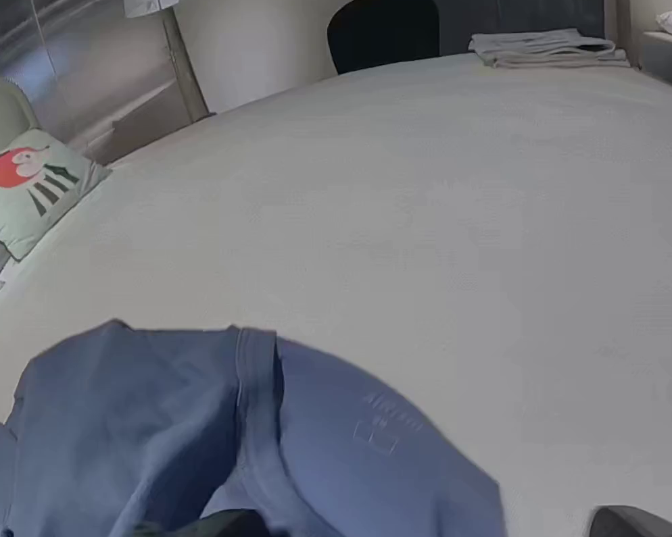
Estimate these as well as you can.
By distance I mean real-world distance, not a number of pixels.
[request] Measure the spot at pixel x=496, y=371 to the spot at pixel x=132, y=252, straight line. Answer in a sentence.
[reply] A straight line from the spot at pixel x=496, y=371 to the spot at pixel x=132, y=252 would be 41.7 cm long.
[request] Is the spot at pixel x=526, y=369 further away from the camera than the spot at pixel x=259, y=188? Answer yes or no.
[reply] No.
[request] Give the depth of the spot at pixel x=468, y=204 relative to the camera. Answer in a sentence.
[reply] The spot at pixel x=468, y=204 has a depth from the camera of 26.7 cm.
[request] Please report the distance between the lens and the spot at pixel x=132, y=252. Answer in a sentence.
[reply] Judging by eye, the spot at pixel x=132, y=252 is 42.2 cm from the camera.
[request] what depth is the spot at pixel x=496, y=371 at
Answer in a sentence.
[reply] The estimated depth of the spot at pixel x=496, y=371 from the camera is 15.0 cm.
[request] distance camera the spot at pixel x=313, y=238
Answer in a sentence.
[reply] Along the camera's viewing axis, the spot at pixel x=313, y=238 is 29.0 cm out.
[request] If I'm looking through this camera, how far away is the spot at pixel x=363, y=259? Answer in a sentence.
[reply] The estimated depth of the spot at pixel x=363, y=259 from the camera is 24.9 cm.
